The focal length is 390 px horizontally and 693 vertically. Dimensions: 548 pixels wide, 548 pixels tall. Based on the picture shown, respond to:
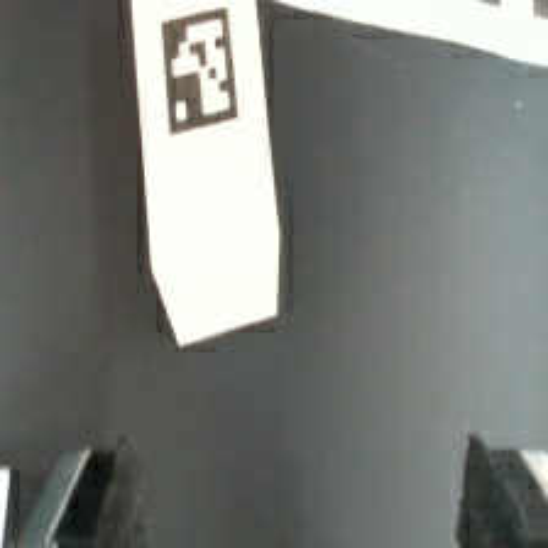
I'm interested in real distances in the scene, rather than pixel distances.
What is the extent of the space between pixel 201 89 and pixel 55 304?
7.1 centimetres

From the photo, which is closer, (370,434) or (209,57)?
(209,57)

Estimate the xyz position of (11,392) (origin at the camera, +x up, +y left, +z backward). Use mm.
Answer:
(-24, 92, -133)

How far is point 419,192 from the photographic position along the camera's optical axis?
0.15 m

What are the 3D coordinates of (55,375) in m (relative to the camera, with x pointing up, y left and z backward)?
(-0.021, 0.077, -0.135)

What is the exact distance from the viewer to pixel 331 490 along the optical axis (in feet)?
0.45

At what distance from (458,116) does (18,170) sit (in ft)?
0.55

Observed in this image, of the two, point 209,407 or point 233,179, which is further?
point 209,407

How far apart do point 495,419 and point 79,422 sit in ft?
0.49

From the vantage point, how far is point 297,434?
0.450 ft

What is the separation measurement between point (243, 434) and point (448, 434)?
0.243 ft

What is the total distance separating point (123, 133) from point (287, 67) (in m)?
0.06

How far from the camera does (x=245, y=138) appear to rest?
0.11 m

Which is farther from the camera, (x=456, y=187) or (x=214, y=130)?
(x=456, y=187)

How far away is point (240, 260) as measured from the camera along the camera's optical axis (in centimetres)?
11.3

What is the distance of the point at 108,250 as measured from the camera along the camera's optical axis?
14.0 centimetres

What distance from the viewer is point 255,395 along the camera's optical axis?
5.43 inches

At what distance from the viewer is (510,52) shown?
157 mm

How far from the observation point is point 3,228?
139mm

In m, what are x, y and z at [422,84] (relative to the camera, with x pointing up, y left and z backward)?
(0.041, -0.057, -0.154)

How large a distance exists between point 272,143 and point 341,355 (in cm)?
5.2
